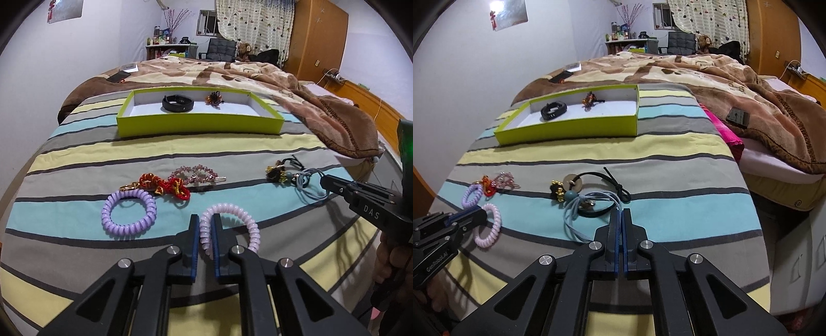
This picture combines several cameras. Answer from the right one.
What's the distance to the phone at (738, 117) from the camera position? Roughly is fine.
15 in
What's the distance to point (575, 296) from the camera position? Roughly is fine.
2 in
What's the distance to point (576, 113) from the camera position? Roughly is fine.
11 in
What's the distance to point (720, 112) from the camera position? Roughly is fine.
16 in
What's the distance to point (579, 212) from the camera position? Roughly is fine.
6 in
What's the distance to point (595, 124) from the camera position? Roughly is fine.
8 in
